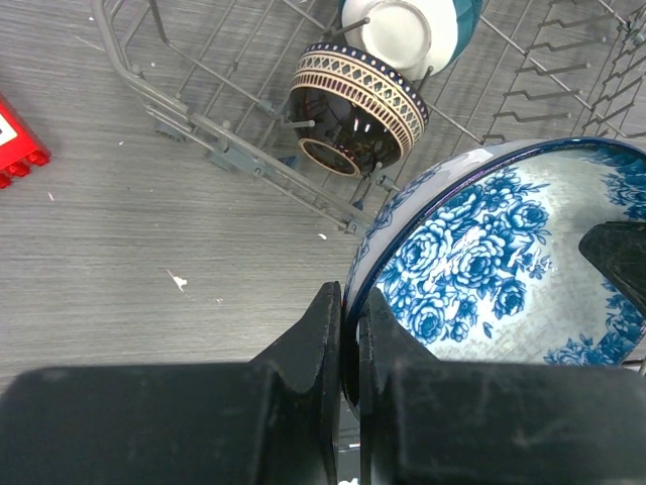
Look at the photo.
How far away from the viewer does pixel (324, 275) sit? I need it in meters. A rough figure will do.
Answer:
0.43 m.
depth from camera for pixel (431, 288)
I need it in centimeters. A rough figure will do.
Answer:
17 cm.
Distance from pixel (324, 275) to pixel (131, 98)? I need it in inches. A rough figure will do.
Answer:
9 in.
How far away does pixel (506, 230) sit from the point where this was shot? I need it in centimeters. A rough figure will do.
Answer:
17 cm.
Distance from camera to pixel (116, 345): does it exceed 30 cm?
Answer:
Yep.
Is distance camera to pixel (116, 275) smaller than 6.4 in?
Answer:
Nope.
